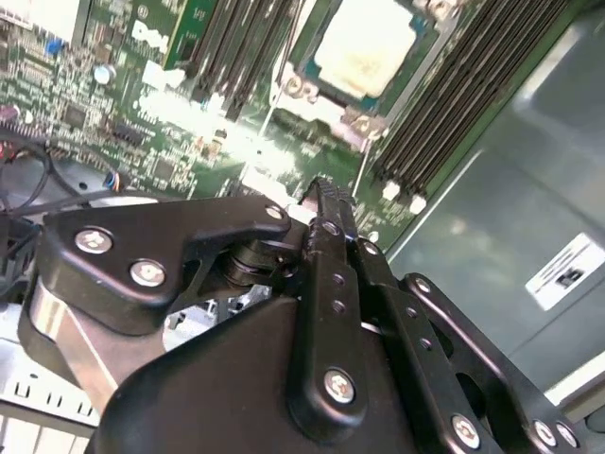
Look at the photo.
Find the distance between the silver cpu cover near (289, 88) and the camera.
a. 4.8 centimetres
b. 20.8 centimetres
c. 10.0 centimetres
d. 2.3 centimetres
b
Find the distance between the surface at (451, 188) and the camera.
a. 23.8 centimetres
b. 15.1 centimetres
a
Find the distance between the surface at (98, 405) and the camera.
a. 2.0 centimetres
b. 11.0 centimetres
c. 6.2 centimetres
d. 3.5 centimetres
c
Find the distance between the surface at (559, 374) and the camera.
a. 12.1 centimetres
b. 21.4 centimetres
a
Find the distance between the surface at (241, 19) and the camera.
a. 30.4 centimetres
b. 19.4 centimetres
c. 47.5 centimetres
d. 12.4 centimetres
b
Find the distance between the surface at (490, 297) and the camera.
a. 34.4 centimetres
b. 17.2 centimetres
b
